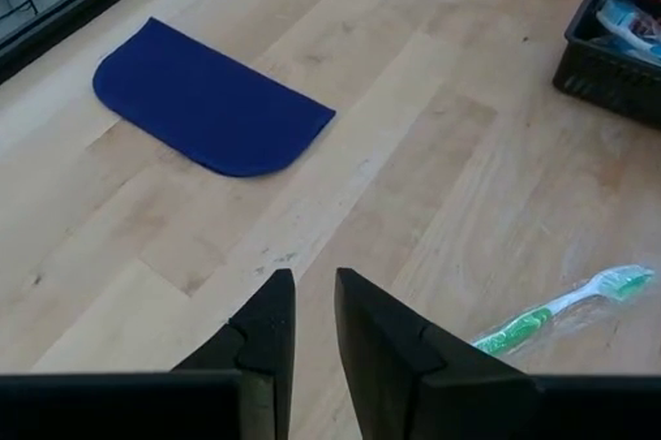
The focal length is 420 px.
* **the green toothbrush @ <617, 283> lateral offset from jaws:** 7.8 in to the right.
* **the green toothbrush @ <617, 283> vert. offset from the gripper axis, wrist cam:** 2.9 in down.
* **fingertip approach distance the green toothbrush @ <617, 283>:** 5.0 in.
